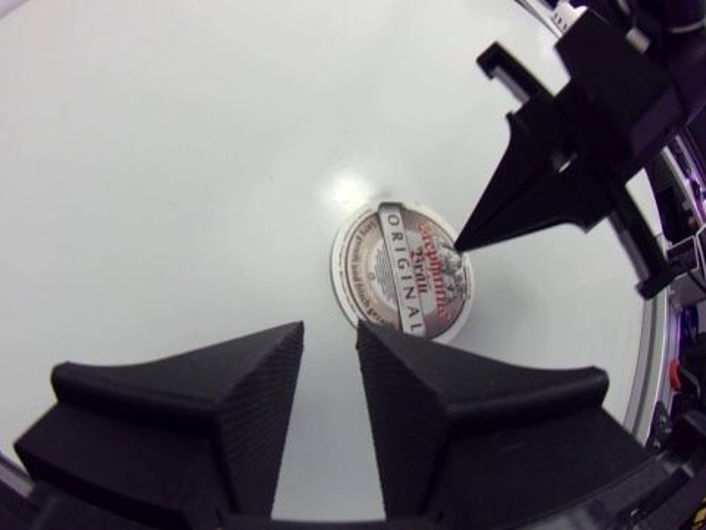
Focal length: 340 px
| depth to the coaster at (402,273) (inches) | 8.0 |
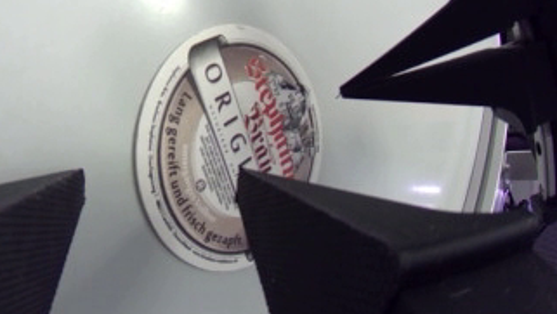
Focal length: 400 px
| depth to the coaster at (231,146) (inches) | 6.1 |
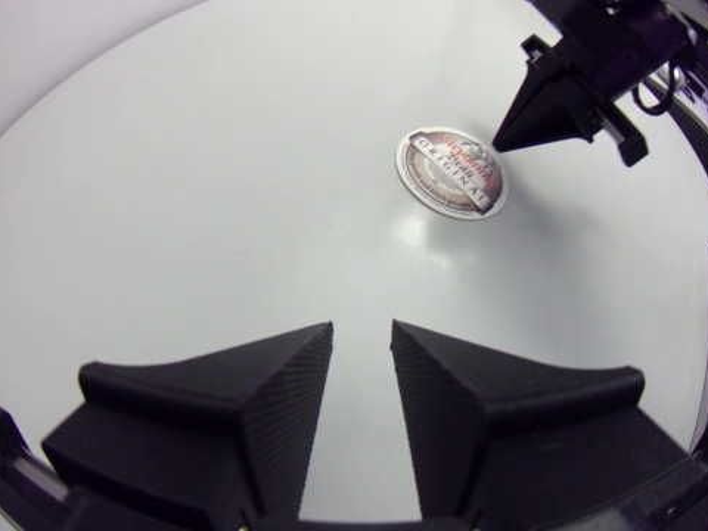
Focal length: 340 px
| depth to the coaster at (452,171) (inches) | 10.1 |
